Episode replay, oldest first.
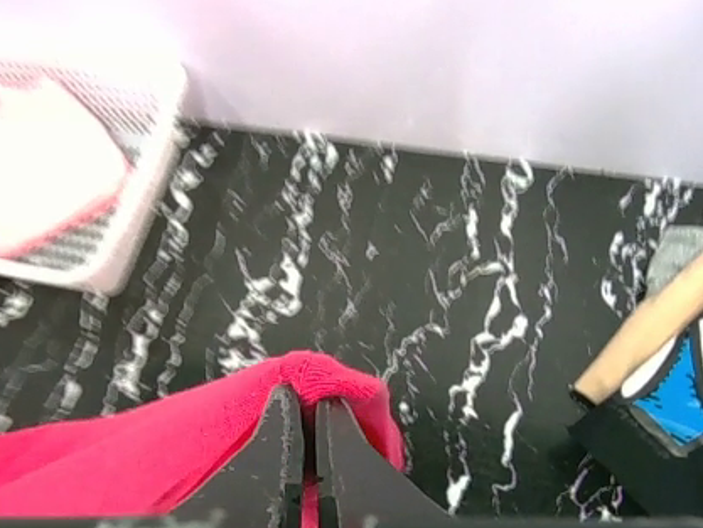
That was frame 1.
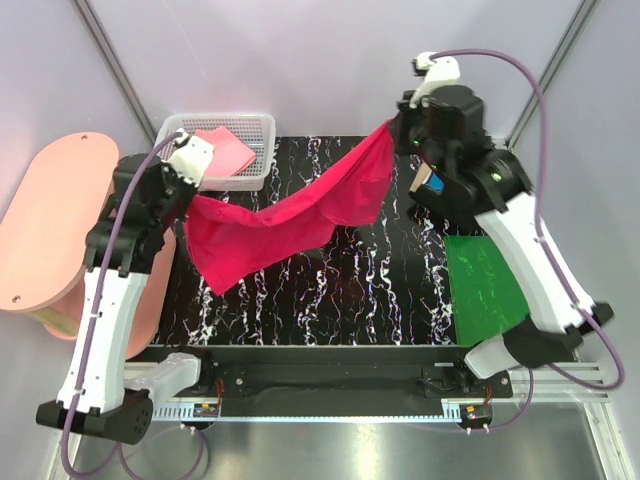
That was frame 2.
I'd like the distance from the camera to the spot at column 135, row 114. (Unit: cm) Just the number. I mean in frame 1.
72.8

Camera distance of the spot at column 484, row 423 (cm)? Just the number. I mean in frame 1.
56.7

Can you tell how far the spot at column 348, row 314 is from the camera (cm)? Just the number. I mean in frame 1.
62.9

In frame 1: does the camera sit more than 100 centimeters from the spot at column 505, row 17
no

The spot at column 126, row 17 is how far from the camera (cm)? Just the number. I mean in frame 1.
64.2

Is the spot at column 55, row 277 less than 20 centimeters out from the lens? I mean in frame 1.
no

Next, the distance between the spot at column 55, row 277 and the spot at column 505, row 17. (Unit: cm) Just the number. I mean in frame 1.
43.0

